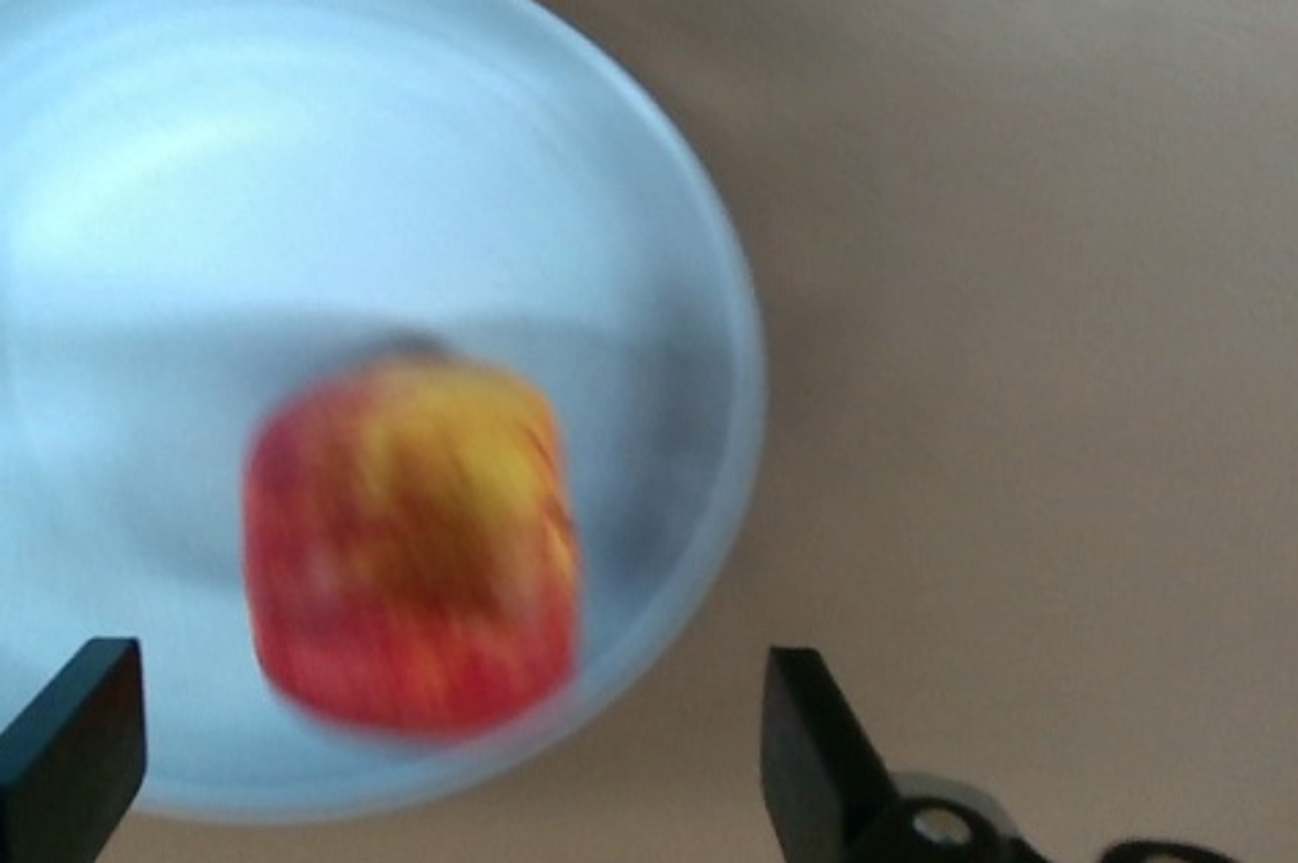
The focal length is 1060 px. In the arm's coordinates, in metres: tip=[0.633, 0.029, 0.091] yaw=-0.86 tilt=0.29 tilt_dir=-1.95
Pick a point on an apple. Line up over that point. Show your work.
Apple: pixel (413, 555)
Going straight down, the gripper lands at: (432, 511)
Error right in the image ≈ -0.004 m
Error up in the image ≈ -0.009 m
Image right, in the arm's axes = (cos(yaw), sin(yaw)) = (cos(-0.86), sin(-0.86)) = (0.652, -0.758)
Image up, in the arm's axes = (-sin(yaw), cos(yaw)) = (0.758, 0.652)
Move = error right · image right + error up · image up = -0.004 · (0.652, -0.758) + (-0.009) · (0.758, 0.652) = (-0.009, -0.003) m
New position = tip + move = (0.633, 0.029) + (-0.009, -0.003) = (0.624, 0.026) m
Length of the move = √((-0.009)² + (-0.003)²) = 0.009 m
Already lined up (within 0.02 m)? 0.009 < 0.02, so yes
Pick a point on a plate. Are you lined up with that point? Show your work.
Plate: pixel (181, 167)
Going straight down, the gripper lands at: (432, 511)
Error right in the image ≈ -0.046 m
Error up in the image ≈ 0.070 m
Image right, in the arm's axes = (cos(yaw), sin(yaw)) = (cos(-0.86), sin(-0.86)) = (0.652, -0.758)
Image up, in the arm's axes = (-sin(yaw), cos(yaw)) = (0.758, 0.652)
Move = error right · image right + error up · image up = -0.046 · (0.652, -0.758) + 0.070 · (0.758, 0.652) = (0.023, 0.081) m
New position = tip + move = (0.633, 0.029) + (0.023, 0.081) = (0.656, 0.110) m
Length of the move = √(0.023² + 0.081²) = 0.084 m
Lined up (within 0.02 m)? 0.084 ≥ 0.02, so no
